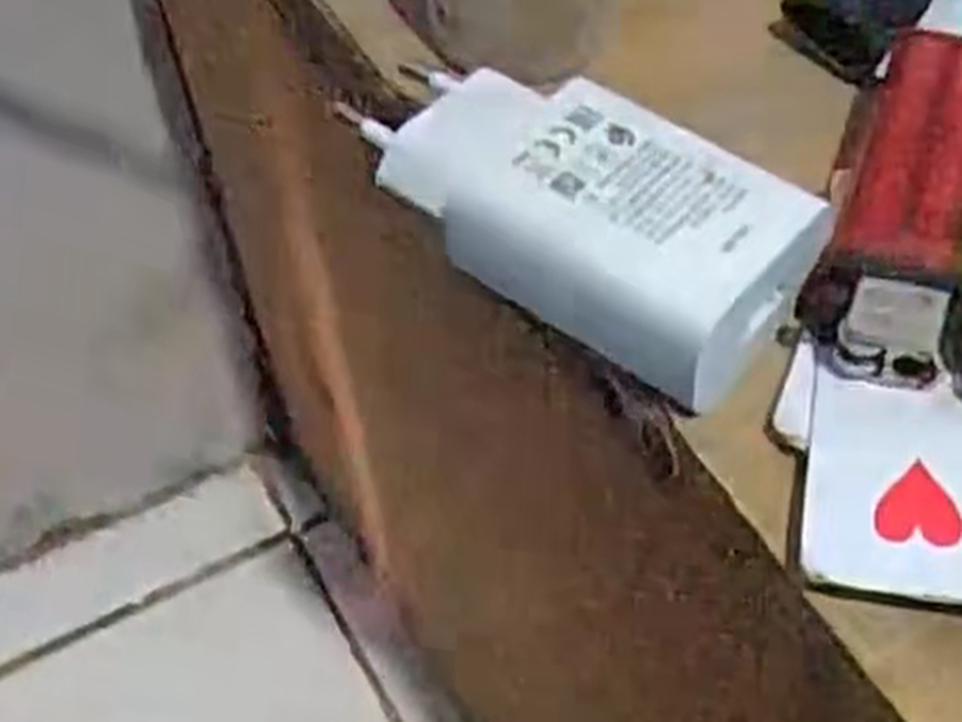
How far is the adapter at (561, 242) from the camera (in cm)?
22.8
